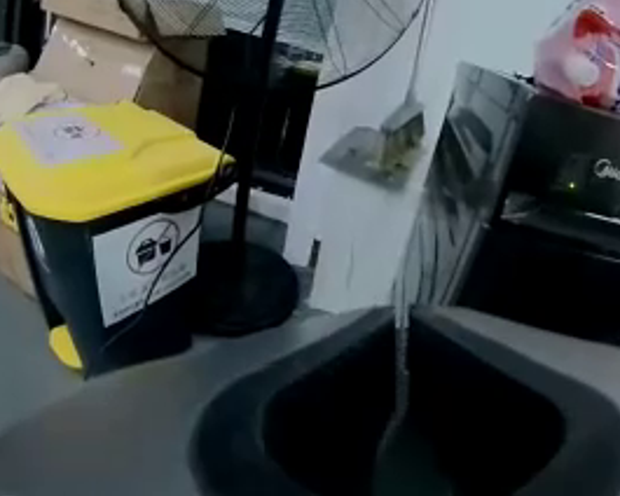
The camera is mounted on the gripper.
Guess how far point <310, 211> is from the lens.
119 cm

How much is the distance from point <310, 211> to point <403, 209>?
38 cm

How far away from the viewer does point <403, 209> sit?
91 cm

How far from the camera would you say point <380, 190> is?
90 cm

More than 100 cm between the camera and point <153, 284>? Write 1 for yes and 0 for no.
0

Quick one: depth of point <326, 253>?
106 cm

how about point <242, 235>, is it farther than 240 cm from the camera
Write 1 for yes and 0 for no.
0

